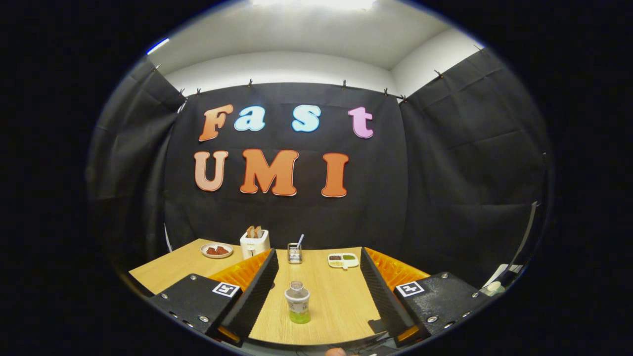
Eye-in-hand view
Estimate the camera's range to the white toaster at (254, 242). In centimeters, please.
Roughly 64cm from the viewpoint.
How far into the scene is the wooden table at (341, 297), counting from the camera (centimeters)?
Looks like 43cm.
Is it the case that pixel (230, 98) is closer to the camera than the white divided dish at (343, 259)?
No
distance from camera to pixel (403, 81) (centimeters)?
Looks like 130cm.
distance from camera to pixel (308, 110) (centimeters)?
Somewhere near 98cm.
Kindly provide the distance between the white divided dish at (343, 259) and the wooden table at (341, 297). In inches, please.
My estimate is 12in.
